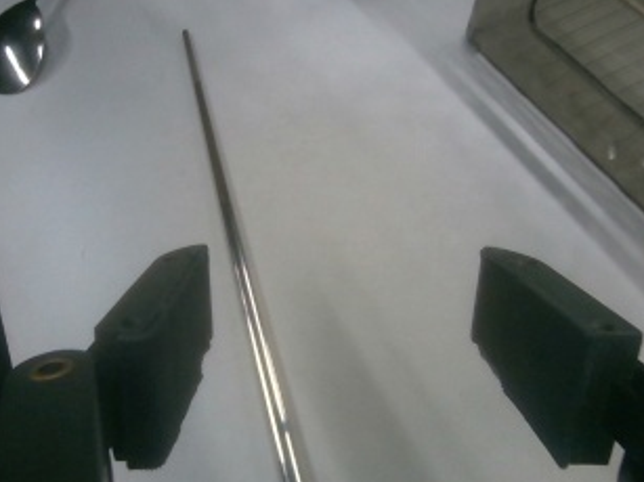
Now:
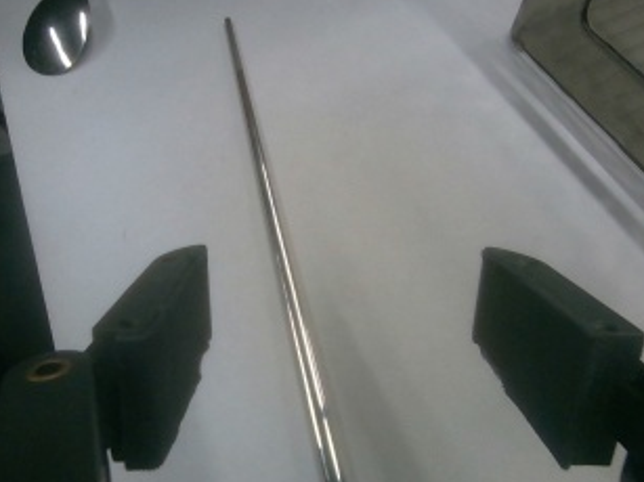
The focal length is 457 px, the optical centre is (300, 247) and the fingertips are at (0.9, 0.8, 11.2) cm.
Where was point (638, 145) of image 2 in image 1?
[592, 142]
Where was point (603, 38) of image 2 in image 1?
[551, 38]
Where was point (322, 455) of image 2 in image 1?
[282, 468]
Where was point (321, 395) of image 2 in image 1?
[282, 408]
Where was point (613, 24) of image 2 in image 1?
[561, 24]
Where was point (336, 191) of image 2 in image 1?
[296, 201]
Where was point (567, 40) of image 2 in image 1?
[519, 41]
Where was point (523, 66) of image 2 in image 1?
[479, 67]
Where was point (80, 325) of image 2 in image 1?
[40, 343]
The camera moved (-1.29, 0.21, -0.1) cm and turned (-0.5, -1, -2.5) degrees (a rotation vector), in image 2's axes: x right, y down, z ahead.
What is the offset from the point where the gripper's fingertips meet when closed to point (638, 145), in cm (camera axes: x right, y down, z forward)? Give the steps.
In image 1: (592, 142)
Lens distortion: small
Without the rotation = (592, 142) rotated by (0.5, 1, 2.5) degrees = (608, 150)
Shift in x = 608 - 638 = -30 px
Pixels from centre = 608 - 300 = 308 px
Depth = (focal length * move right - pixels from centre * move ahead) / shift = (457 * (-1.29) - 308 * (-0.1)) / (-30) = (-589.53 - (-30.8)) / (-30) = -558.73 / (-30) = 18.6 cm
Right of the camera ~ 13.9 cm
Down from the camera ~ -4.2 cm
Offset = (right, down, depth) - fingertips = (13.9, -4.2, 18.6) - (0.9, 0.8, 11.2) = (13.0, -5.0, 7.4) cm
Would closing now pinch that exact spot? no
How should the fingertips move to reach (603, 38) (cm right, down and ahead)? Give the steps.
In image 1: (551, 38)
Lens distortion: small
Without the rotation = (551, 38) rotated by (0.5, 1, 2.5) degrees = (572, 43)
Shift in x = 572 - 603 = -31 px
Pixels from centre = 572 - 300 = 272 px
Depth = (focal length * move right - pixels from centre * move ahead) / shift = (457 * (-1.29) - 272 * (-0.1)) / (-31) = (-589.53 - (-27.2)) / (-31) = -562.33 / (-31) = 18.1 cm
Right of the camera ~ 12.1 cm
Down from the camera ~ -8.4 cm
Offset = (right, down, depth) - fingertips = (12.1, -8.4, 18.1) - (0.9, 0.8, 11.2) = (11.2, -9.2, 6.9) cm
Would closing now pinch that exact spot? no
